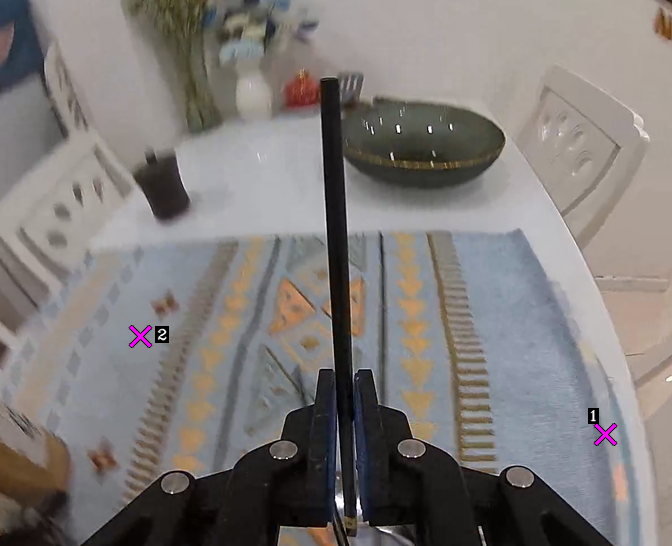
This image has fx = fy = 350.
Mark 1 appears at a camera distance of 203 millimeters.
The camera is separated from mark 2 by 358 millimeters.
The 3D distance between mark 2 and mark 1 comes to 486 millimeters.
